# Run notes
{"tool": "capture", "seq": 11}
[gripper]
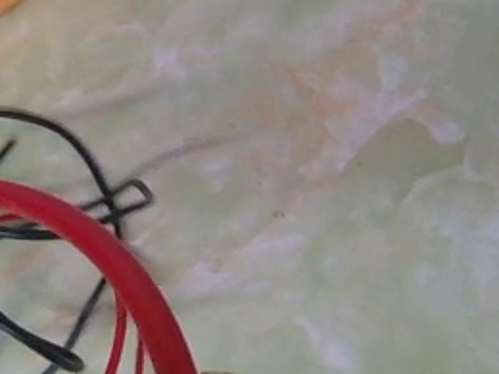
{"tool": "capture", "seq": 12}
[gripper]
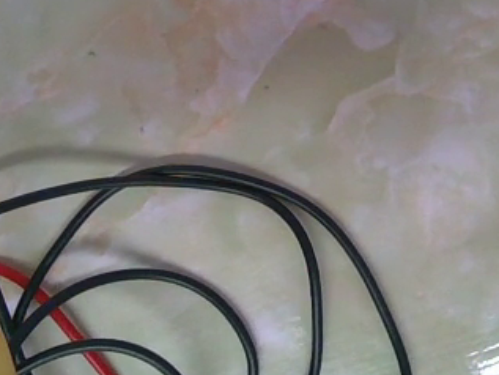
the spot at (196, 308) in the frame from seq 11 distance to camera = 29.5 centimeters
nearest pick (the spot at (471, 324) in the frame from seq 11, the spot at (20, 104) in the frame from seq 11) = The spot at (471, 324) in the frame from seq 11
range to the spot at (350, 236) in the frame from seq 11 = 29.1 centimeters
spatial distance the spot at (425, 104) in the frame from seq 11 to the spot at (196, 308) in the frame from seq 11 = 11.9 centimeters
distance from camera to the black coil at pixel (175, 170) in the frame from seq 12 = 18.6 centimeters
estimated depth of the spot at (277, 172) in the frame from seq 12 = 18.4 centimeters
